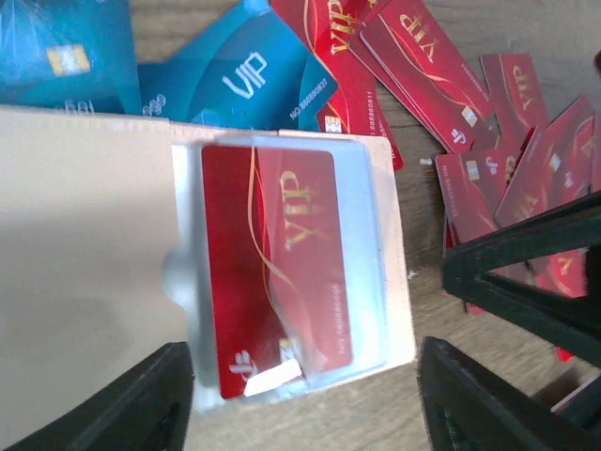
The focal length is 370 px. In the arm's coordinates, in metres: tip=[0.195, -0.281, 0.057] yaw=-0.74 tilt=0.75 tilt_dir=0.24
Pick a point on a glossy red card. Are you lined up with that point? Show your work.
Glossy red card: pixel (273, 264)
Where the gripper would land if lowered vertically: (258, 345)
Error right in the picture ≈ 0.005 m
Error up in the picture ≈ 0.029 m
Picture right, in the arm's axes = (cos(yaw), sin(yaw)) = (cos(-0.74), sin(-0.74)) = (0.738, -0.674)
Picture up, in the arm's axes = (-sin(yaw), cos(yaw)) = (0.674, 0.738)
Move = error right × picture right + error up × picture up = 0.005 × (0.738, -0.674) + 0.029 × (0.674, 0.738) = (0.023, 0.018) m
Target = tip + move = (0.195, -0.281) + (0.023, 0.018) = (0.218, -0.263) m
Length of the move = √(0.023² + 0.018²) = 0.029 m
Lined up (within 0.02 m)? 0.029 ≥ 0.02, so no
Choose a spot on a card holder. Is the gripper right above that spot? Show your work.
Card holder: pixel (85, 283)
Where the gripper would land if lowered vertically: (258, 345)
Error right in the picture ≈ -0.054 m
Error up in the picture ≈ 0.022 m
Picture right, in the arm's axes = (cos(yaw), sin(yaw)) = (cos(-0.74), sin(-0.74)) = (0.738, -0.674)
Picture up, in the arm's axes = (-sin(yaw), cos(yaw)) = (0.674, 0.738)
Move = error right × picture right + error up × picture up = -0.054 × (0.738, -0.674) + 0.022 × (0.674, 0.738) = (-0.025, 0.053) m
Target = tip + move = (0.195, -0.281) + (-0.025, 0.053) = (0.170, -0.228) m
Length of the move = √((-0.025)² + 0.053²) = 0.059 m
Lined up (within 0.02 m)? 0.059 ≥ 0.02, so no
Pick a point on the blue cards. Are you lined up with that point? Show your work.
Blue cards: pixel (254, 79)
Where the gripper would land if lowered vertically: (258, 345)
Error right in the picture ≈ 0.000 m
Error up in the picture ≈ 0.104 m
Picture right, in the arm's axes = (cos(yaw), sin(yaw)) = (cos(-0.74), sin(-0.74)) = (0.738, -0.674)
Picture up, in the arm's axes = (-sin(yaw), cos(yaw)) = (0.674, 0.738)
Move = error right × picture right + error up × picture up = 0.000 × (0.738, -0.674) + 0.104 × (0.674, 0.738) = (0.070, 0.077) m
Target = tip + move = (0.195, -0.281) + (0.070, 0.077) = (0.265, -0.204) m
Length of the move = √(0.070² + 0.077²) = 0.104 m
Lined up (within 0.02 m)? 0.104 ≥ 0.02, so no
